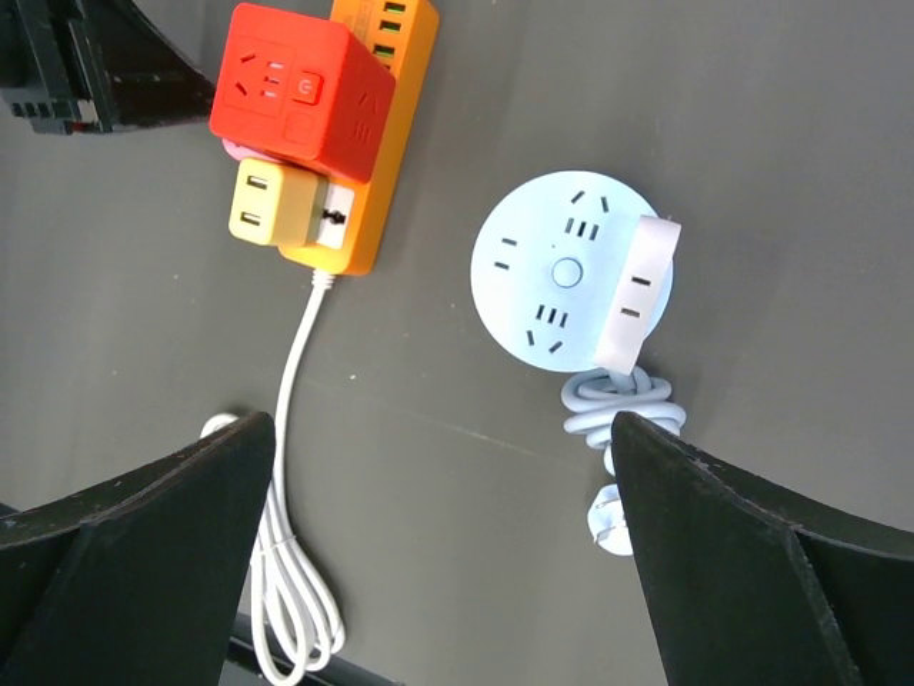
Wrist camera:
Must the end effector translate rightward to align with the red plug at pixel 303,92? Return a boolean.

false

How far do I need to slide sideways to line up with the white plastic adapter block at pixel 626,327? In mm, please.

right 70 mm

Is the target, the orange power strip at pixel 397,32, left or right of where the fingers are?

left

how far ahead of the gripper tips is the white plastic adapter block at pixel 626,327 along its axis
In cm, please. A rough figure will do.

7 cm

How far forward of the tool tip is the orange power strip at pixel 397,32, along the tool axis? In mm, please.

234 mm

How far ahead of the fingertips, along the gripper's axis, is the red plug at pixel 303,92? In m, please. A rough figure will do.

0.16 m

